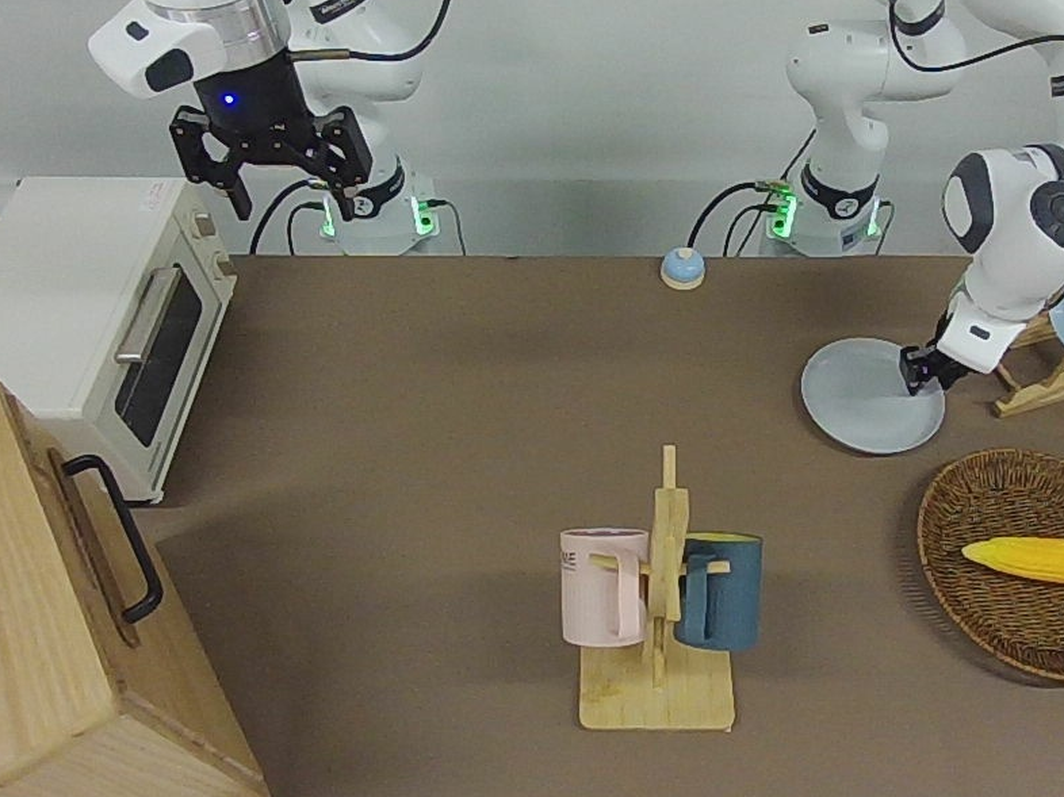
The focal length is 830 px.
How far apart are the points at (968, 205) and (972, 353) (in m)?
0.159
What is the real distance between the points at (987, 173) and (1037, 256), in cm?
11.3
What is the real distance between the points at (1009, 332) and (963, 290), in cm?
6.7
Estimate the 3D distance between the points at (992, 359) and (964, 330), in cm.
4.3
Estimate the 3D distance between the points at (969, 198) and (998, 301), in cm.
11.3
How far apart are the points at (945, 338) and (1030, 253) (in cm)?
13.1
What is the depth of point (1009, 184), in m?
0.841
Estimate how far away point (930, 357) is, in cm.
101.5
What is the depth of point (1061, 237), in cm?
79.4
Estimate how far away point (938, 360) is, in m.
1.024
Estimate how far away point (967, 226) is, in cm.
87.9
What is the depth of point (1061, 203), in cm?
80.1
